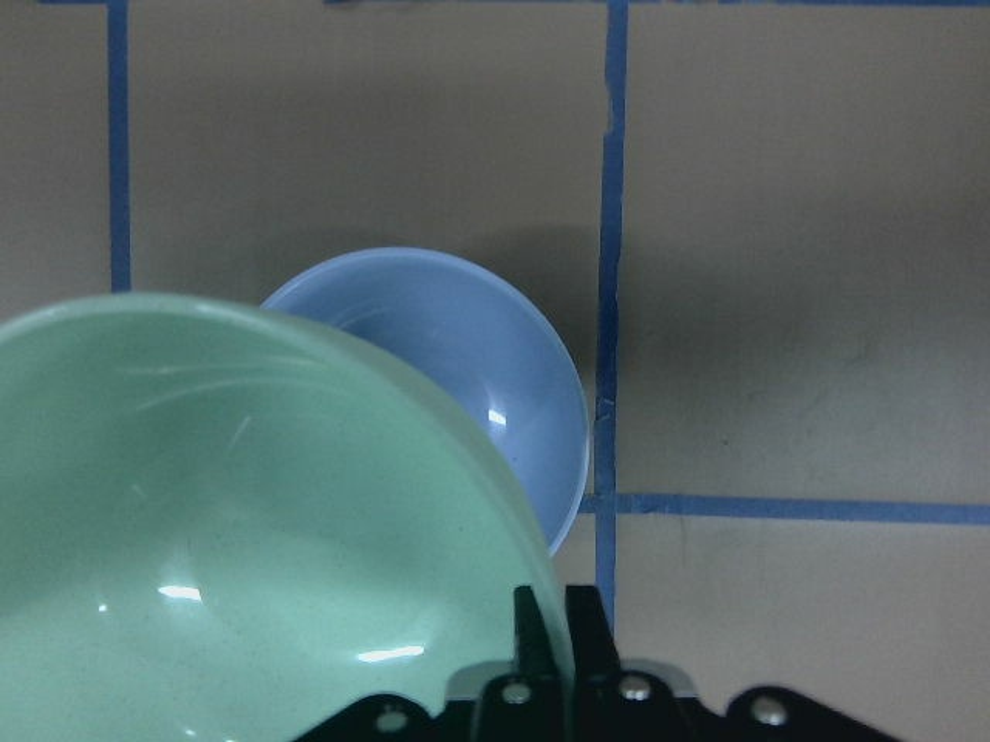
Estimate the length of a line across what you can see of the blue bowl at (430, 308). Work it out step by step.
True size ≈ 12.3 cm
Opposite edges: (342, 256), (587, 465)
Size in the image = √((587 - 342)² + (465 - 256)²) = 322 px
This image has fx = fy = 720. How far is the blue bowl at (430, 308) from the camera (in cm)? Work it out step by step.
Distance = focal length · true size / size in the image = 720 · 12.3 / 322 = 27.5 cm
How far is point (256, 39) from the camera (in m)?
0.339
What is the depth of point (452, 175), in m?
0.340
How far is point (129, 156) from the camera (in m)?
0.345
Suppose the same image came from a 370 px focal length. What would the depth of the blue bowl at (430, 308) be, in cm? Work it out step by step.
Distance = focal length · true size / size in the image = 370 · 12.3 / 322 = 14.1 cm
